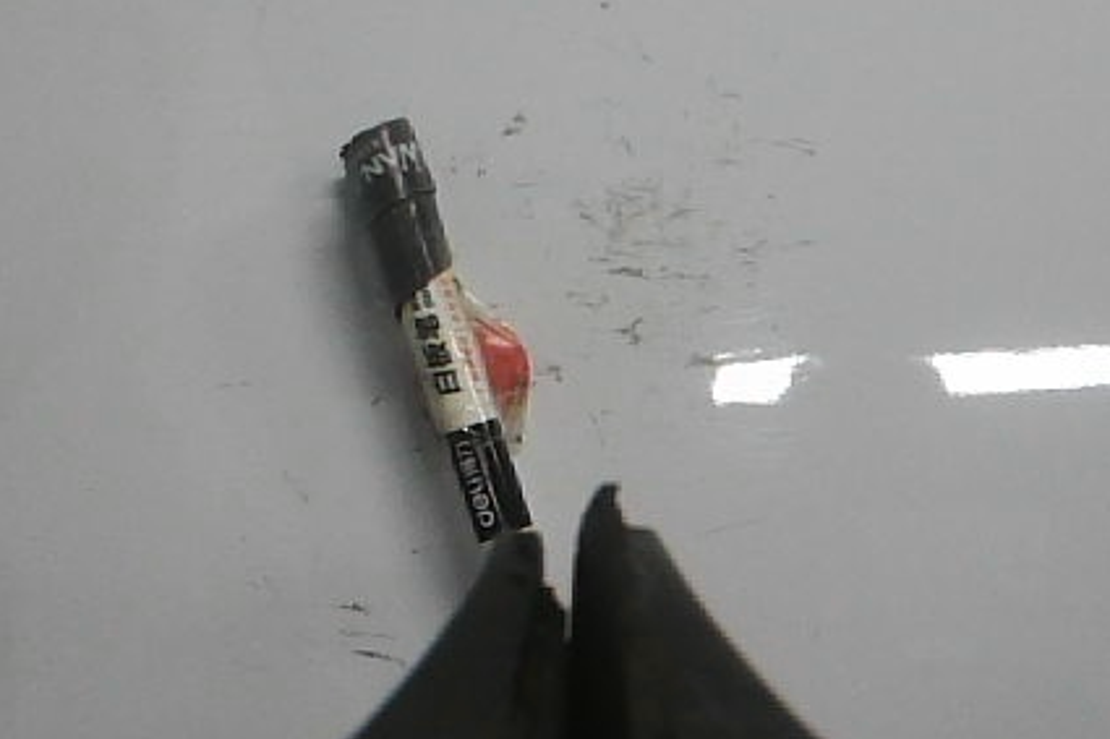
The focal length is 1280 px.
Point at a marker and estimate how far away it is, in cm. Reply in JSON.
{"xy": [390, 178], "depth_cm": 31.9}
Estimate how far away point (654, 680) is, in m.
0.09
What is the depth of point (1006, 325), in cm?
34.5
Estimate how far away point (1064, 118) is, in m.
0.35
